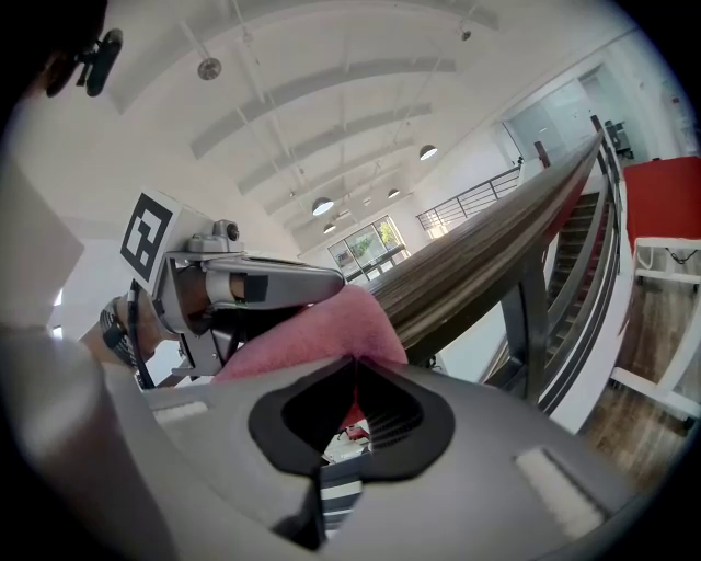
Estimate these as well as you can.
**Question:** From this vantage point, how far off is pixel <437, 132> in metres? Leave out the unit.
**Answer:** 3.22

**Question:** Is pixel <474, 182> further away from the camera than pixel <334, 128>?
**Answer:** Yes.

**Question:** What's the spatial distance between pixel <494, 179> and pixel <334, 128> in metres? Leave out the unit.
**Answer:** 3.56

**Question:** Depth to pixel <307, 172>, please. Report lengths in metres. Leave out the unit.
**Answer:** 3.33

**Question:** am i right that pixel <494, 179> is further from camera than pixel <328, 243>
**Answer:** No.

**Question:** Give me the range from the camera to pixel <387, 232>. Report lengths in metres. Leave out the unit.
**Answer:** 6.66

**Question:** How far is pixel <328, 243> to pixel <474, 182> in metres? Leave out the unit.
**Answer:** 5.34

